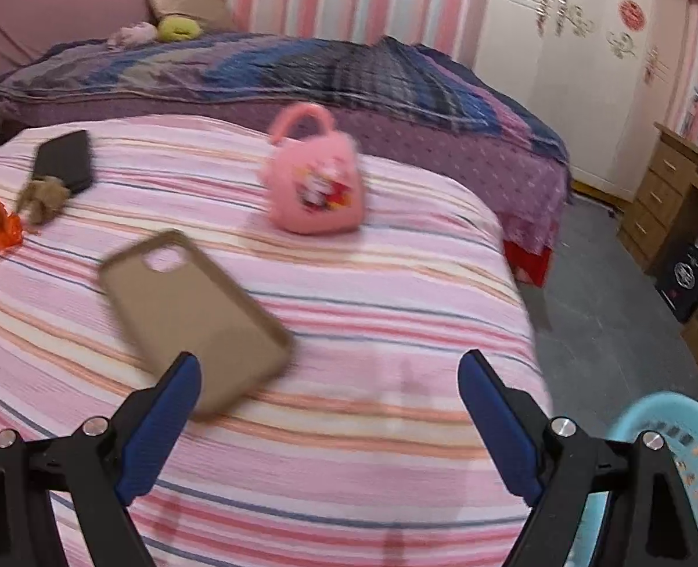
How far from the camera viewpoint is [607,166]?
193.0 centimetres

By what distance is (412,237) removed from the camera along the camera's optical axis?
0.957 feet

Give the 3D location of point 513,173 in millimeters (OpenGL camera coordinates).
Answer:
(398, 253, -765)

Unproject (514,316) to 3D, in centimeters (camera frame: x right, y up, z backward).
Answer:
(12.4, -2.7, -24.8)

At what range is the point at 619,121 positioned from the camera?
1.72 metres

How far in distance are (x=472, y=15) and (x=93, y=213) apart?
2795 millimetres

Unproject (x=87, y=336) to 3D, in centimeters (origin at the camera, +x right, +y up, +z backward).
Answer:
(-15.4, -3.5, -17.0)

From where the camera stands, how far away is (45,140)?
13.49 inches

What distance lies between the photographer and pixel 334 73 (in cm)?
80.0

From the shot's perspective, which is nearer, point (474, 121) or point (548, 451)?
point (548, 451)

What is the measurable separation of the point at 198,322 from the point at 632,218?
2.23 meters

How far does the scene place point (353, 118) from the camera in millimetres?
748

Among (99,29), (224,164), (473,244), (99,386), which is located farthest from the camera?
(99,29)

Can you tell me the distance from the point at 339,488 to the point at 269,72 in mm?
924

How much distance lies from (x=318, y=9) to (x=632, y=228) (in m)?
2.58

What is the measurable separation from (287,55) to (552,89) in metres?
1.71

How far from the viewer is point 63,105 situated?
0.75m

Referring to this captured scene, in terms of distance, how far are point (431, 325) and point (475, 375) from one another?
116mm

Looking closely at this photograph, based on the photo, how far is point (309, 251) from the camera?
0.864 ft

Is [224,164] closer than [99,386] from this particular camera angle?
No

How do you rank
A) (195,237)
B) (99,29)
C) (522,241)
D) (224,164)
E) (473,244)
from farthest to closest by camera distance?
(99,29), (522,241), (224,164), (473,244), (195,237)

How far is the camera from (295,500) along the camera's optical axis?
0.13 metres

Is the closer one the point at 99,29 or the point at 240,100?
the point at 240,100
